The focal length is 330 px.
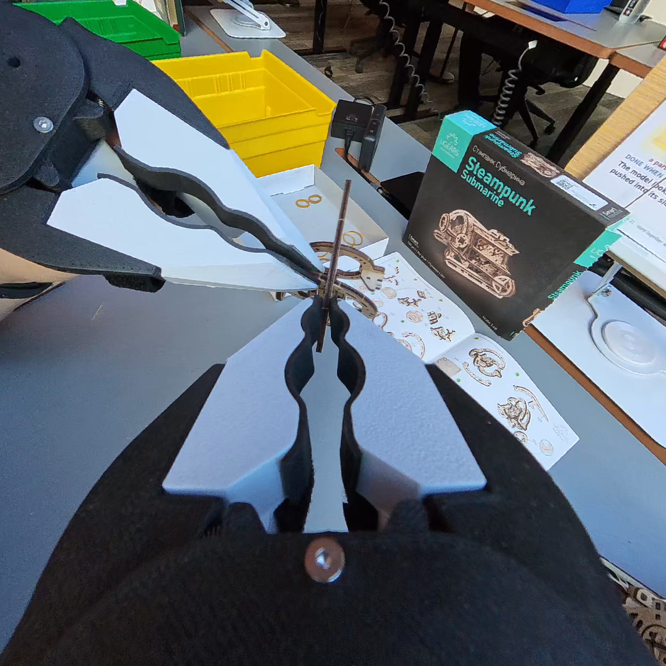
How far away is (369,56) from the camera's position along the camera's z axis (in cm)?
288.9

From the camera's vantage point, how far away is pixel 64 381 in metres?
0.314

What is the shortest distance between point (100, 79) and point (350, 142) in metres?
0.548

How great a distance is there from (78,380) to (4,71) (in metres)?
0.276

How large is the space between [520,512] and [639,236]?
0.359 metres

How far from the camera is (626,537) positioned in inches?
11.93

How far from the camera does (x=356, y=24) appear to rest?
3199mm

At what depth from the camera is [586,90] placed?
3.169 m

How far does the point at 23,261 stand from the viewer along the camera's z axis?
164mm

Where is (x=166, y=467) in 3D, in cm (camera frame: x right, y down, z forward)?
(-3.4, 2.7, 6.8)

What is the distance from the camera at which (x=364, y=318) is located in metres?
0.116

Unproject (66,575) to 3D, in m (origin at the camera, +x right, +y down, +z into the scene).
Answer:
(-0.042, 0.038, 0.052)

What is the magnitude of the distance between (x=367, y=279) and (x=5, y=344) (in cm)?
37.9

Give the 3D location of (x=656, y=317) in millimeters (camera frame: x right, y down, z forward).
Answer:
(495, -24, 517)

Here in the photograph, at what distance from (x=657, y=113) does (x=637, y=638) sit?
15.93 inches

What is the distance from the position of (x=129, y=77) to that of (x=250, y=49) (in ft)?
3.150

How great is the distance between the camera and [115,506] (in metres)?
0.061

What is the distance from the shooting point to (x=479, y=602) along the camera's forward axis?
4.7 cm
